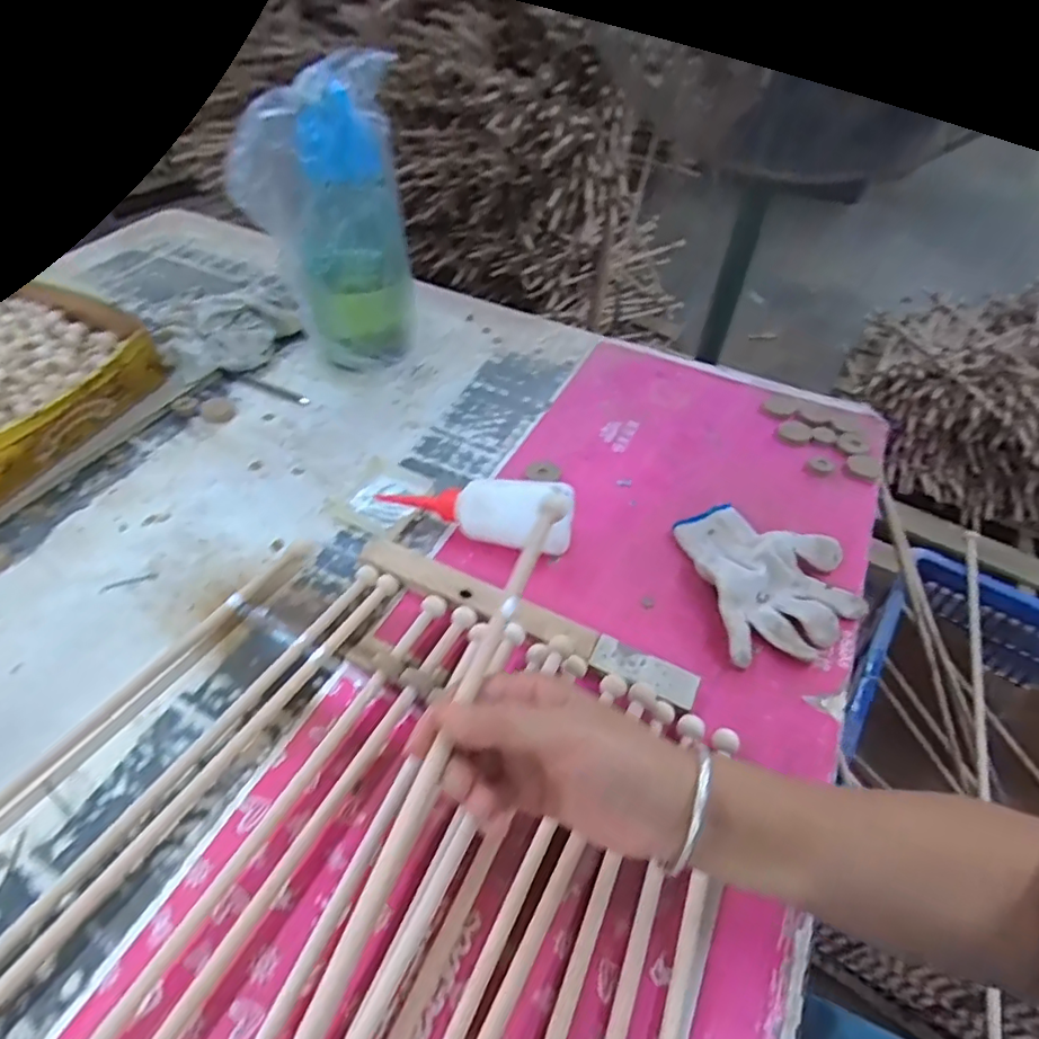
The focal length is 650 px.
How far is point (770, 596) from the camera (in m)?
0.555
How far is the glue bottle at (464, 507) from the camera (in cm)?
58.5
